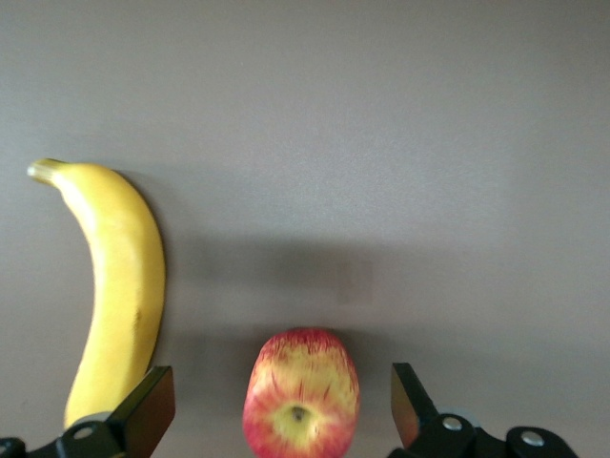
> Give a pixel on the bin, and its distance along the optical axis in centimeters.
bin not found
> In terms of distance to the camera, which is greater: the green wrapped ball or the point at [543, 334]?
not in this picture
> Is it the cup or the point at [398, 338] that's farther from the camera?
not in this picture
